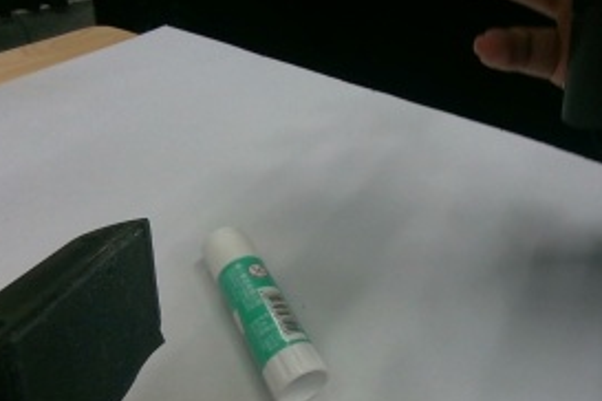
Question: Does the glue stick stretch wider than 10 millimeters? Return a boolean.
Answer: True

